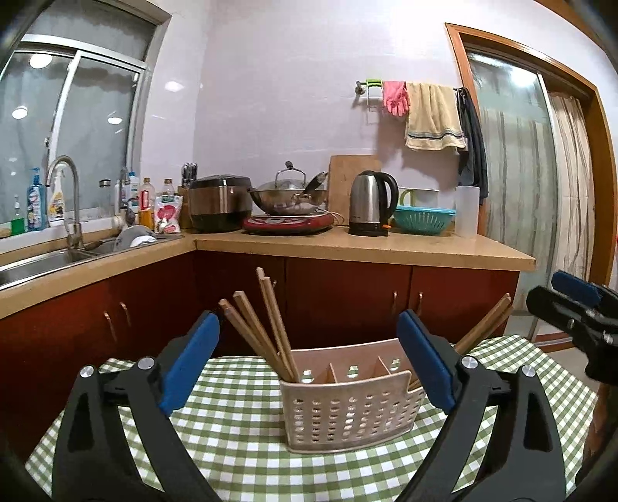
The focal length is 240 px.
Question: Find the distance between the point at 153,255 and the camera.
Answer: 0.602m

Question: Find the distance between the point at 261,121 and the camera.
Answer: 1.213m

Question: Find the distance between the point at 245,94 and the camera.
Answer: 1.207m

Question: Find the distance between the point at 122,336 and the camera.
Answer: 0.474m

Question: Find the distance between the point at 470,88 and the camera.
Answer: 0.813m

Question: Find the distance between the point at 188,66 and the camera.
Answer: 1.128m

